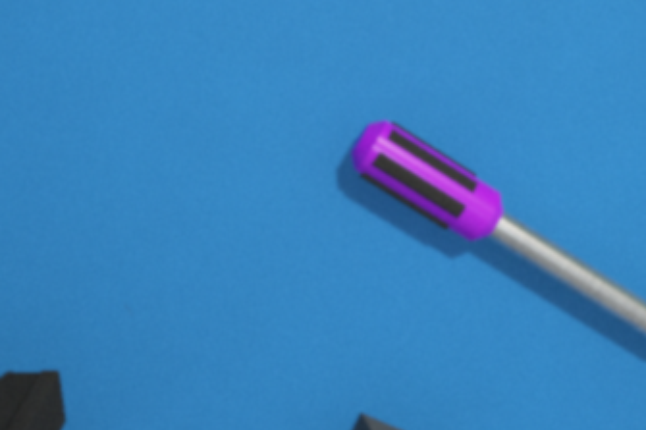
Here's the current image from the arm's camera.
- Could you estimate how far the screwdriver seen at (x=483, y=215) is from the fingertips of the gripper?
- 0.118 meters
